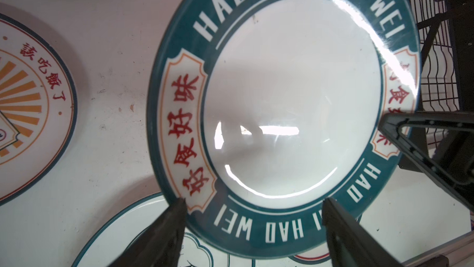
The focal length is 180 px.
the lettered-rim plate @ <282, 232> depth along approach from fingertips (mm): 17
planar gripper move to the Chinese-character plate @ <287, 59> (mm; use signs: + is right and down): +22, -62
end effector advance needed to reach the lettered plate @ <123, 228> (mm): 55
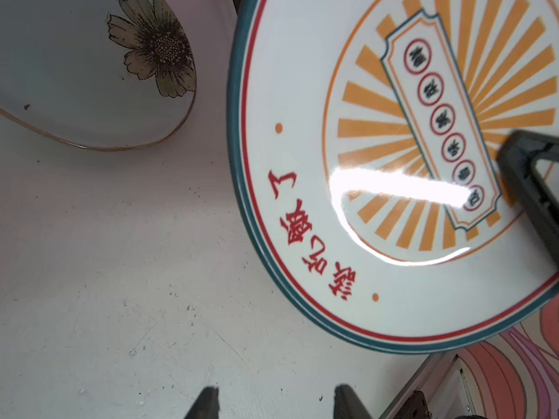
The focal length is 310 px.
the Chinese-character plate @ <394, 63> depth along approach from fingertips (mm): 76
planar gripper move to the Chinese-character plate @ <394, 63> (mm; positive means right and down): +48, -89
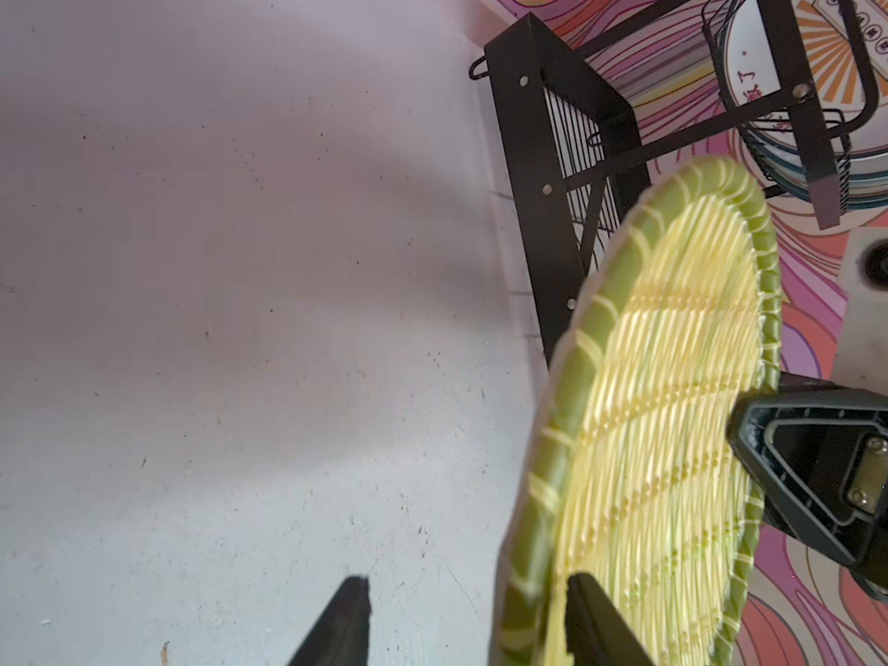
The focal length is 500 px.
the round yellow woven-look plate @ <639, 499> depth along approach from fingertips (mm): 41
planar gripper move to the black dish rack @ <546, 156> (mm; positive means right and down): +67, -16
